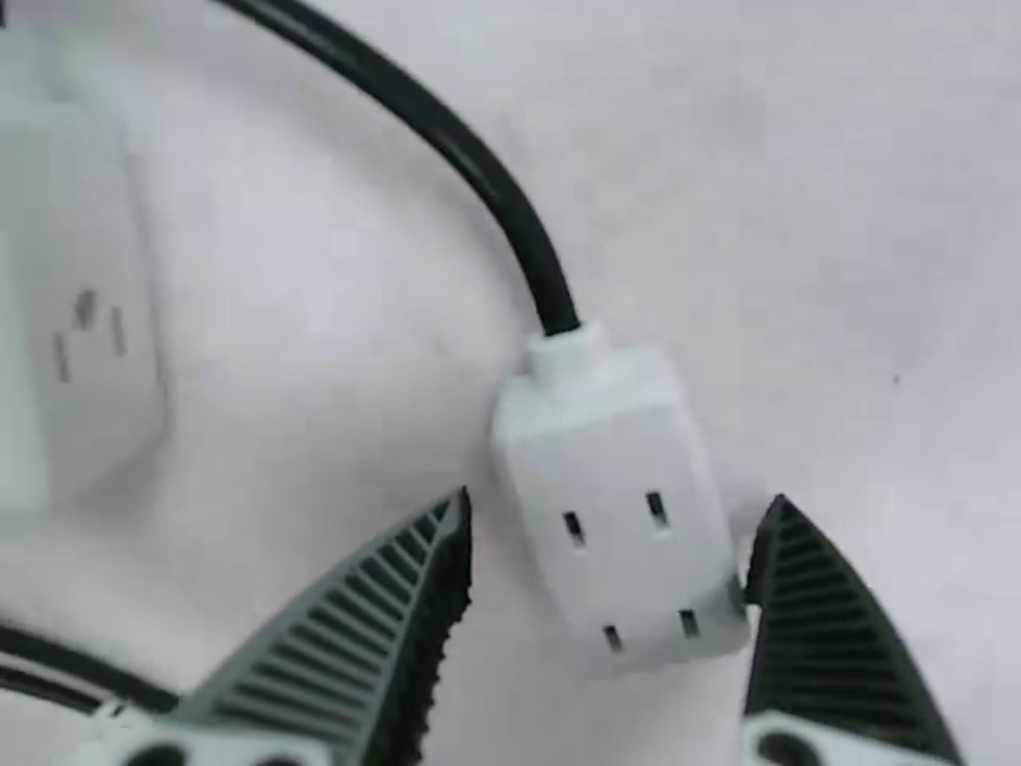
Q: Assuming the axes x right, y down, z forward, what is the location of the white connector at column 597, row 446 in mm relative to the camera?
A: (13, 9, 109)
